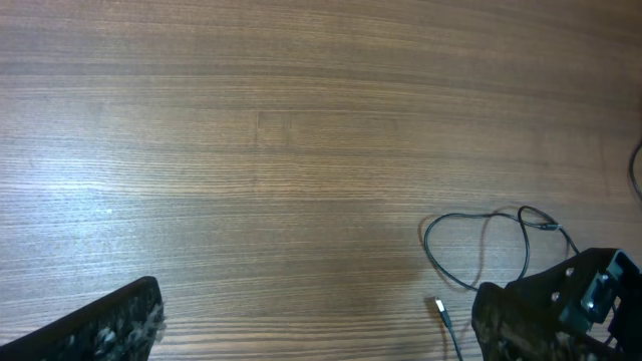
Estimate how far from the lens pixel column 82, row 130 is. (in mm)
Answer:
335 millimeters.
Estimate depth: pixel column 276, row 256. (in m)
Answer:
0.343 meters.
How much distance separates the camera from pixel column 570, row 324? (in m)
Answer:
0.190 meters.
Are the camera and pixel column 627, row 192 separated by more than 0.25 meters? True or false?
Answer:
True.
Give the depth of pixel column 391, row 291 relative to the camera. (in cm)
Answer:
35.8 centimeters.
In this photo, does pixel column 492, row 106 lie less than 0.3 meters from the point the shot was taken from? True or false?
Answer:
False.
